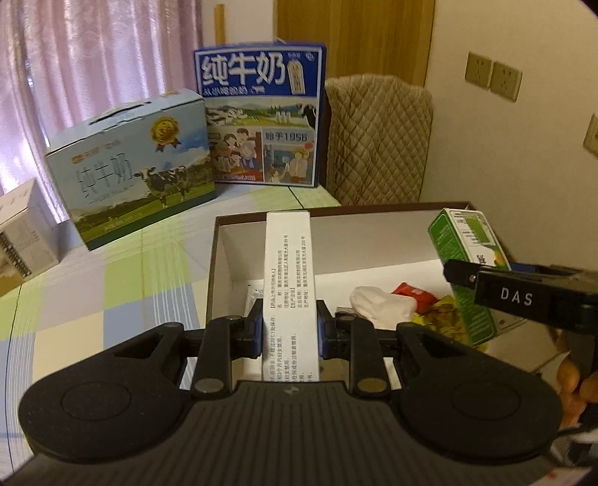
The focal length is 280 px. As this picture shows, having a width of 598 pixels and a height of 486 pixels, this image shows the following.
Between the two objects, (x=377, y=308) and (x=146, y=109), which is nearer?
(x=377, y=308)

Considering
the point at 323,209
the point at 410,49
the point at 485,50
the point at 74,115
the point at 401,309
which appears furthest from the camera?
the point at 74,115

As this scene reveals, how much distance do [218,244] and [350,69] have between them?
549 millimetres

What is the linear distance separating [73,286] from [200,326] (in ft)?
0.83

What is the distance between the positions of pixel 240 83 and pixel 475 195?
709mm

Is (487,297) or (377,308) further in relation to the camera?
(377,308)

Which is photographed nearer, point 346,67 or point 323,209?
point 323,209

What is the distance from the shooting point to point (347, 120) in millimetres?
607

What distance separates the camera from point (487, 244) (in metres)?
0.20

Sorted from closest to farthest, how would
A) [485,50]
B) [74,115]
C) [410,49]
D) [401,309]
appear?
[401,309], [485,50], [410,49], [74,115]

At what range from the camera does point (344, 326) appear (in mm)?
107

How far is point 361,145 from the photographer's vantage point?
658 mm

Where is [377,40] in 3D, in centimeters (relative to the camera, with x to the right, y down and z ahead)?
(21.7, -50.1, 55.3)

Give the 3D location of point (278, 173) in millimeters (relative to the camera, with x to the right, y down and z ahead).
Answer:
(-27, -128, 540)

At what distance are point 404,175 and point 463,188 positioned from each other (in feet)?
0.64

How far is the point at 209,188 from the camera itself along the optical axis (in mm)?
507

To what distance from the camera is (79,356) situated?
27.4 centimetres

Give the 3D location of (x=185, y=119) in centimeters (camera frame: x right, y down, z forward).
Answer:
(-17.0, -18.9, 39.5)

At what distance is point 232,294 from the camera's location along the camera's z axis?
36.6 cm

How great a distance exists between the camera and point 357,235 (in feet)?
1.15

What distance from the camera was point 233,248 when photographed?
340mm

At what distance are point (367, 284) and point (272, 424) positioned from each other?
0.35 meters

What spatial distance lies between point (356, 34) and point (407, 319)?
62.6cm
